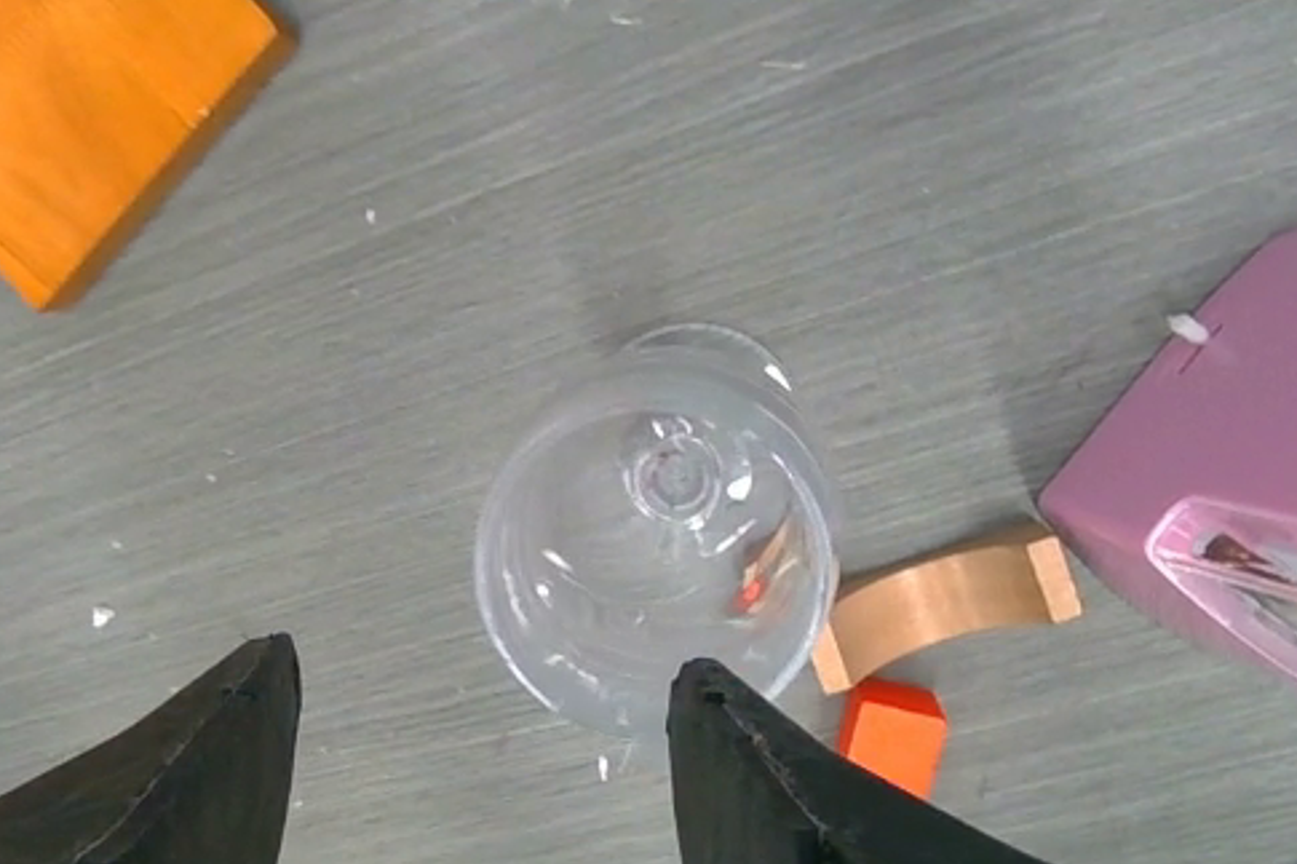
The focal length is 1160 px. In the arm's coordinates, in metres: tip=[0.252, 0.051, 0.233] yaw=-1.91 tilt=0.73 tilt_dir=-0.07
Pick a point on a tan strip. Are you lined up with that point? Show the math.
Tan strip: at (942, 608)
Where the gripper would land if it went straight down: (548, 586)
Offset right in the image ≈ 0.089 m
Offset up in the image ≈ -0.036 m
Image right, in the arm's axes = (cos(yaw), sin(yaw)) = (cos(-1.91), sin(-1.91)) = (-0.333, -0.943)
Image up, in the arm's axes = (-sin(yaw), cos(yaw)) = (0.943, -0.333)
Move = offset right × image right + offset up × image up = 0.089 × (-0.333, -0.943) + (-0.036) × (0.943, -0.333) = (-0.064, -0.072) m
Target = tip + move = (0.252, 0.051) + (-0.064, -0.072) = (0.188, -0.021) m
Distance to move = √((-0.064)² + (-0.072)²) = 0.096 m
Lined up (within 0.02 m)? 0.096 ≥ 0.02, so no
